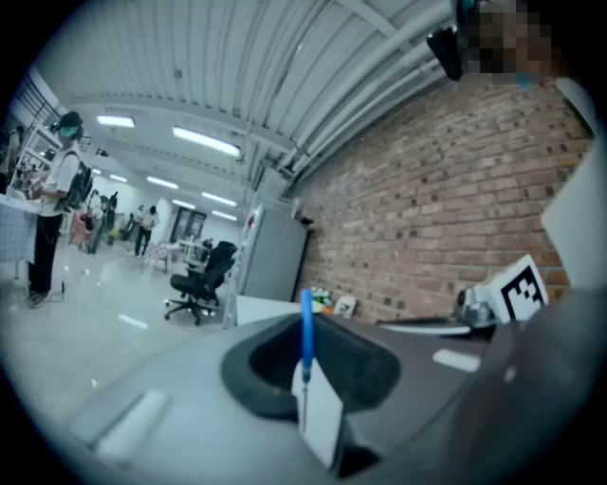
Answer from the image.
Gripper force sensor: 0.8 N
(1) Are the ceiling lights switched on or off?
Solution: The ceiling lights are switched on.
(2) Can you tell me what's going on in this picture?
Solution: A fisheye view shows a bright indoor workspace with a brick wall, an office chair, a shiny floor and several people standing in the background, with a blue and white object close to the camera.
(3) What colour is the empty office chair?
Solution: Black
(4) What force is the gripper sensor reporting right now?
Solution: The gripper force sensor reports 0.8 N.
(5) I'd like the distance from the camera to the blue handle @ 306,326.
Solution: The estimated depth of the blue handle @ 306,326 from the camera is 0.10 m.
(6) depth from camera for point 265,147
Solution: The estimated depth of point 265,147 from the camera is 2.20 m.
